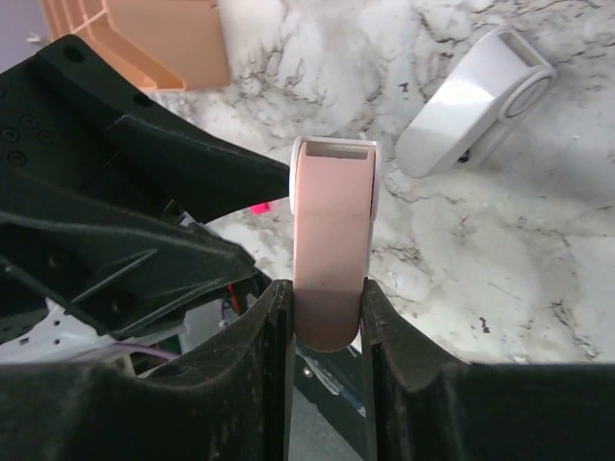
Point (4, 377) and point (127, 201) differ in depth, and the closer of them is point (4, 377).
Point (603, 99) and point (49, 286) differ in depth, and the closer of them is point (603, 99).
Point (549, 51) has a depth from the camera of 15.5 centimetres.
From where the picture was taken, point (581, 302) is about 17.2 centimetres away.
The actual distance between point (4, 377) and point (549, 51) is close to 18.8 centimetres.
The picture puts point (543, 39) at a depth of 15.6 centimetres.
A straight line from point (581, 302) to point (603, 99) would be 8.6 centimetres long.
